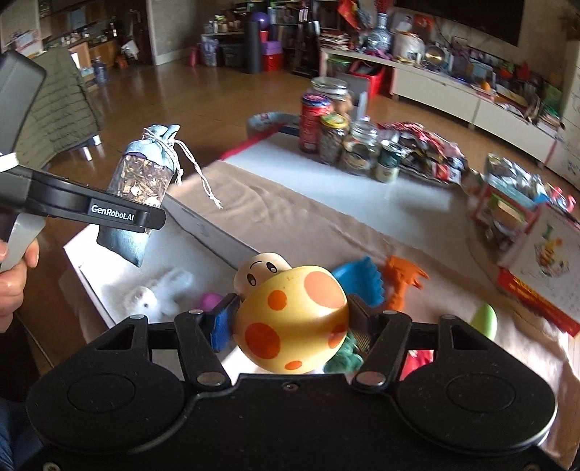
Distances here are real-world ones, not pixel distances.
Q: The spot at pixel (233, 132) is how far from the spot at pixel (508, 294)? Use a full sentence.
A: The 3D distance between the spot at pixel (508, 294) and the spot at pixel (233, 132) comes to 1464 mm.
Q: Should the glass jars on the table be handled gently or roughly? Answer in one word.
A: Gently
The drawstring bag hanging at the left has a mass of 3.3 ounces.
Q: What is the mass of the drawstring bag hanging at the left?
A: The drawstring bag has a mass of 3.3 ounces.
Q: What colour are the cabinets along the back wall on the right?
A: The cabinets along the back wall on the right are white.
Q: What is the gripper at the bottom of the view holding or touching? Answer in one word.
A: Toy
